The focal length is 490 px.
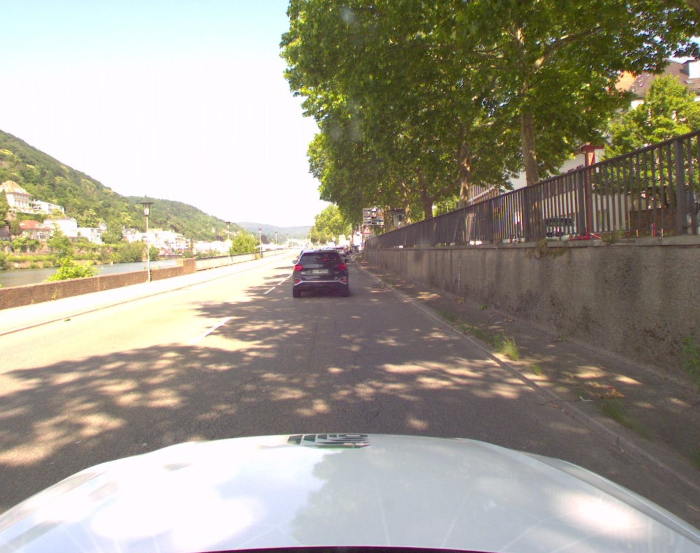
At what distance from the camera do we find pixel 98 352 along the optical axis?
24.9ft

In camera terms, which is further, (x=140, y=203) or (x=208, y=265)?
(x=208, y=265)

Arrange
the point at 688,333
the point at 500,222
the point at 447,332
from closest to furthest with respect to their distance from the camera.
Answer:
the point at 688,333, the point at 447,332, the point at 500,222

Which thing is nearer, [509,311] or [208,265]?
[509,311]

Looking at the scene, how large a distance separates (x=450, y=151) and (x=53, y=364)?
79.9 ft

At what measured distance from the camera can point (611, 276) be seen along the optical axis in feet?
20.3

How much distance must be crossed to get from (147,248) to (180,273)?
6.01 metres

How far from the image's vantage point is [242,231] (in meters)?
64.5

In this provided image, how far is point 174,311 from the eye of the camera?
41.9 feet

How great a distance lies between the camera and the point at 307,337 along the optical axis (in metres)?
8.46

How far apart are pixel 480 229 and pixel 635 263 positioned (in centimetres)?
625

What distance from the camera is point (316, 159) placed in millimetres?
45772

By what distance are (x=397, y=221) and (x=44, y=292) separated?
4041 centimetres

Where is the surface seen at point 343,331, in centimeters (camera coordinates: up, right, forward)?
(-97, -15, 910)

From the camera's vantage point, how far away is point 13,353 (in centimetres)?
787

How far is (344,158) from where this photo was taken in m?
32.4

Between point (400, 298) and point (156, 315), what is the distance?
6897 millimetres

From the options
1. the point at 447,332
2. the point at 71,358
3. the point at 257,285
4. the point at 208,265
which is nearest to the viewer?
the point at 71,358

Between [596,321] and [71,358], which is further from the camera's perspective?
[71,358]

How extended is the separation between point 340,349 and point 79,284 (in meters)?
15.3

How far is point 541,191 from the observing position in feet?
27.6

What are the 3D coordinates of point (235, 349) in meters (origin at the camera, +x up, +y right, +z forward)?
(-1.09, -1.76, 7.47)

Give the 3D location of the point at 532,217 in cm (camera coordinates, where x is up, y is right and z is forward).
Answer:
(104, 318, 884)
